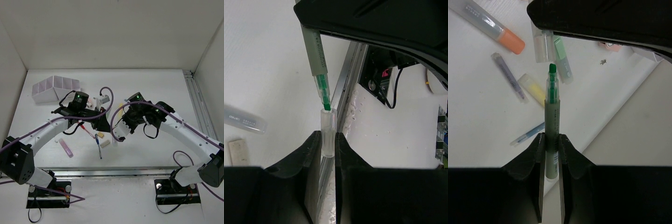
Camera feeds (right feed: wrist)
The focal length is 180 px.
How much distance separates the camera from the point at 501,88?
323 millimetres

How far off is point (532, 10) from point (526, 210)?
9.4 centimetres

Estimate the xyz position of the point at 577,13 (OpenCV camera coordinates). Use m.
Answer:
(0.009, -0.050, 0.092)

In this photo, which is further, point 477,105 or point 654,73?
point 654,73

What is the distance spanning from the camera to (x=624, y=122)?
2.130 ft

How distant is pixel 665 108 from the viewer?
0.60m

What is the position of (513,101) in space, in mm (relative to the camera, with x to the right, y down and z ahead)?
(-92, -20, 356)

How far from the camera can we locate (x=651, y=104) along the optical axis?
2.051 feet

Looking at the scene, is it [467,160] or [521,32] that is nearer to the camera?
[521,32]

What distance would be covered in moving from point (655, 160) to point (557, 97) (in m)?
0.55

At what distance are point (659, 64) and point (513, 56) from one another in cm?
56.2

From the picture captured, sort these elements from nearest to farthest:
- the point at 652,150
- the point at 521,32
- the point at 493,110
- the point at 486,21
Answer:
the point at 486,21, the point at 521,32, the point at 493,110, the point at 652,150

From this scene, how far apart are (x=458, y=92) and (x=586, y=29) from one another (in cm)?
25.3

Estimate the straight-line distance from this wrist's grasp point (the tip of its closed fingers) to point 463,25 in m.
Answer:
0.20

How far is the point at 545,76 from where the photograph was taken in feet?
1.21

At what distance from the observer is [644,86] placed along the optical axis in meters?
0.66

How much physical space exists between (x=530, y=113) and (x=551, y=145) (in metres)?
0.27

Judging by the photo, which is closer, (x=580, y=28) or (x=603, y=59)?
(x=580, y=28)

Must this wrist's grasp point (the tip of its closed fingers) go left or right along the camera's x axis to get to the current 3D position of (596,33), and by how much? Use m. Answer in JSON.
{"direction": "right", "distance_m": 0.025}

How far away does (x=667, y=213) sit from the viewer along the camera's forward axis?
0.03 meters

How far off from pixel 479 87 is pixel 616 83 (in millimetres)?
402

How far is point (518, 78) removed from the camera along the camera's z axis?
0.33m

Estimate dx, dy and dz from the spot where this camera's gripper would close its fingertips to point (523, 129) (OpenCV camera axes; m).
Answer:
(-0.078, 0.021, 0.269)

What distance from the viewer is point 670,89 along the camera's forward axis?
611mm

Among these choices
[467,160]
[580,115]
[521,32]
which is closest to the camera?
[521,32]

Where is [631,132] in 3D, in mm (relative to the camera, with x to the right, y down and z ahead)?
(239, 68, 628)

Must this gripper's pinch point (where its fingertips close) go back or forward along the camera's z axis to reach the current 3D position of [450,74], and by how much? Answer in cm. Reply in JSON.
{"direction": "forward", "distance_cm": 10.7}
